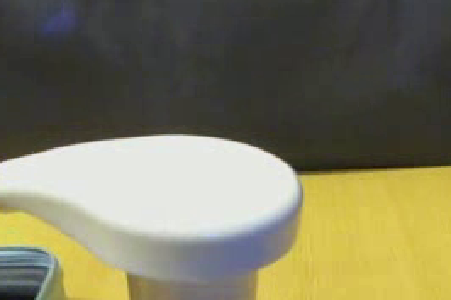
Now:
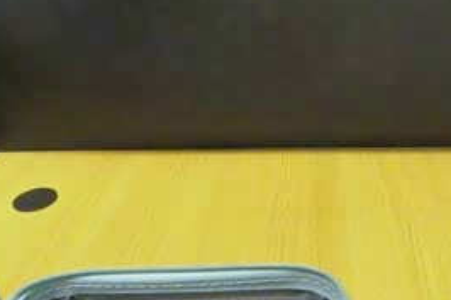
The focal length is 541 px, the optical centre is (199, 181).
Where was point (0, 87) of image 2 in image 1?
out of view
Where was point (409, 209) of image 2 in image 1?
hidden
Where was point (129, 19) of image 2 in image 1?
out of view
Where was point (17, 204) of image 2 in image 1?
out of view
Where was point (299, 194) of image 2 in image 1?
hidden
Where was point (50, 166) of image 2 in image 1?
out of view
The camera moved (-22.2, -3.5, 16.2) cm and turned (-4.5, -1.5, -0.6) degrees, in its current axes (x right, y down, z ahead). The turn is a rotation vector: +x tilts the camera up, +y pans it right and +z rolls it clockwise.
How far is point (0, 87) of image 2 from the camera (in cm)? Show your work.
In image 1: out of view, so can't triangulate
Depth ≈ 70.7 cm
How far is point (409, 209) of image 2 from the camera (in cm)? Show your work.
In image 1: hidden, so can't triangulate
Depth ≈ 57.1 cm
